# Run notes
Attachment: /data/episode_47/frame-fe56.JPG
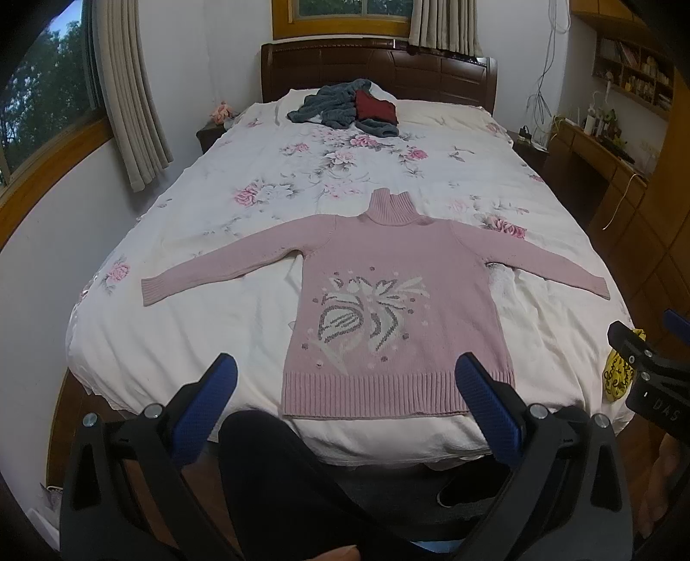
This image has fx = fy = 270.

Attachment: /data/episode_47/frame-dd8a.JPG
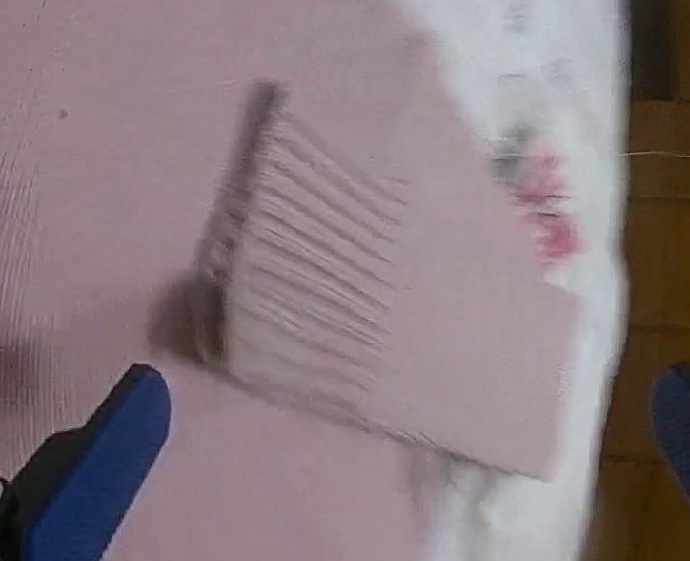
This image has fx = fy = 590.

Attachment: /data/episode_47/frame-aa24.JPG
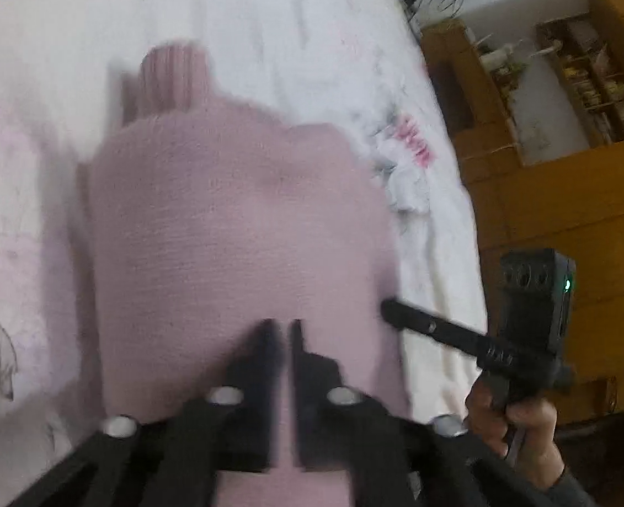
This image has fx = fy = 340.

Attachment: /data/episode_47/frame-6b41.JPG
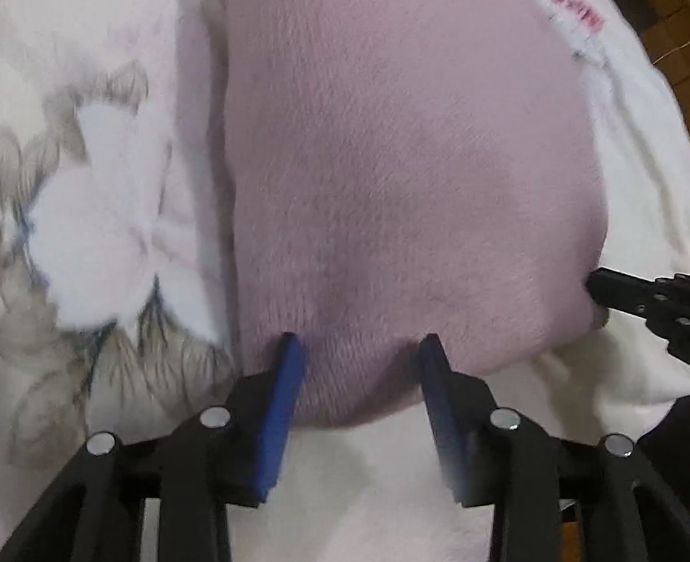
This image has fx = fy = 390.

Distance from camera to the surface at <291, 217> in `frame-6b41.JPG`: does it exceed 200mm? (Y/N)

N

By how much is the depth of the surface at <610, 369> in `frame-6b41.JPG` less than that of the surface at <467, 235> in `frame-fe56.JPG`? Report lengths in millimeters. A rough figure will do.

474mm

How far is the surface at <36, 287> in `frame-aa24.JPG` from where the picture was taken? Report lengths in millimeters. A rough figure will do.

84mm

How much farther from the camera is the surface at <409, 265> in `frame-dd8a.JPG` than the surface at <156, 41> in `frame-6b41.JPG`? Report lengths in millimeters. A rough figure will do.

128mm

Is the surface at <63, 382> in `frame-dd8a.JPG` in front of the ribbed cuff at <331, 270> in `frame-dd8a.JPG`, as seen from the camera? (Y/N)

Y

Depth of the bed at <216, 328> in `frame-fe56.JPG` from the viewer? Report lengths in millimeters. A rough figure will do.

476mm

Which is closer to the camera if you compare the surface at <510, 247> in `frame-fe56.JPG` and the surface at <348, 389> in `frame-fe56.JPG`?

The surface at <348, 389> in `frame-fe56.JPG`

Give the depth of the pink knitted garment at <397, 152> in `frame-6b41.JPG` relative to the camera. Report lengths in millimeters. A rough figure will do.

104mm

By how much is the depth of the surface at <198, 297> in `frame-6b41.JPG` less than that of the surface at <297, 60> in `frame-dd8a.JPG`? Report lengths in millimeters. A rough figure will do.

72mm

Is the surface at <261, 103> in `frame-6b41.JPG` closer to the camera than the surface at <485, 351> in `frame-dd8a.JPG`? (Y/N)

Y

